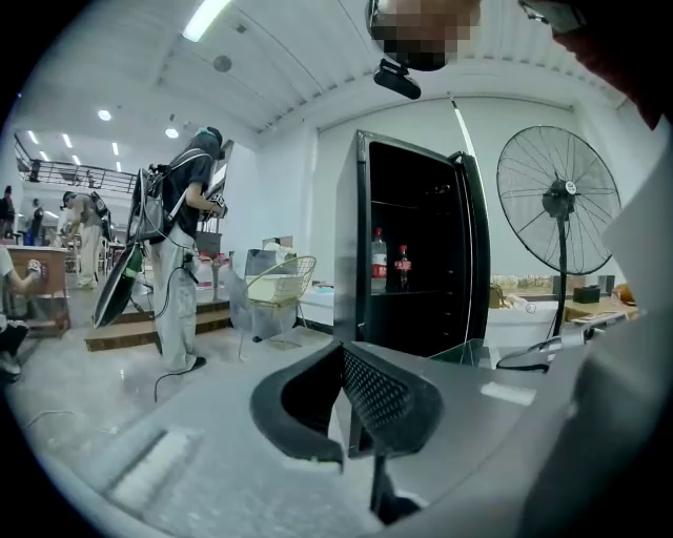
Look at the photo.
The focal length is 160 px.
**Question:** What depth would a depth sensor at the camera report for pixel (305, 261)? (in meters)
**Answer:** 1.69m

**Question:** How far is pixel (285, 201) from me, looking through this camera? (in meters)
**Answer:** 1.78m

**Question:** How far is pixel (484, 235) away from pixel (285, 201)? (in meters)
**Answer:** 1.89m

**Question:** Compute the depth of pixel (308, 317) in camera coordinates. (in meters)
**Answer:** 1.57m

